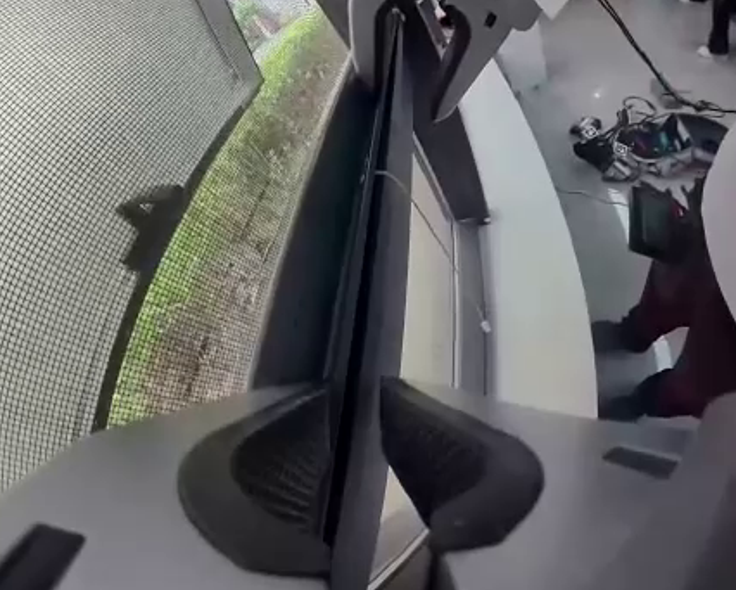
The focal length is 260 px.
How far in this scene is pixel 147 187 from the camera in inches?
11.00

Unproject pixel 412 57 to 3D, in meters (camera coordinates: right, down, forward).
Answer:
(0.092, -0.451, 0.378)

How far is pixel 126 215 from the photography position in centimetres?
25.3

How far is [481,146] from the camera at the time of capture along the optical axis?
97.5cm

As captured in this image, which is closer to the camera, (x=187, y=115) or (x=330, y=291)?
(x=330, y=291)

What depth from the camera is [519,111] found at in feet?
3.091

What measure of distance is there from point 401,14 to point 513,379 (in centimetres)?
87.4

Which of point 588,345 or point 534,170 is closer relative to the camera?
point 588,345

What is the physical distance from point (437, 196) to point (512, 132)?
1.890ft

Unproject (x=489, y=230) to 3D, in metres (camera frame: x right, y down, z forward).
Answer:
(0.426, -0.213, 0.844)

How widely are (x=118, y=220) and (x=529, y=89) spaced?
2445mm

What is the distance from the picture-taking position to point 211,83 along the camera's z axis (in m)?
0.332

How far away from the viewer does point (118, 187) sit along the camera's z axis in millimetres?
238

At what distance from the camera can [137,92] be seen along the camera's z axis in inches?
8.55

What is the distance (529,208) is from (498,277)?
28.0 cm

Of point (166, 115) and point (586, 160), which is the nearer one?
point (166, 115)

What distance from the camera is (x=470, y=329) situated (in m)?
0.743

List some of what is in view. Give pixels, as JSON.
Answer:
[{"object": "rail", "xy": [367, 333]}]
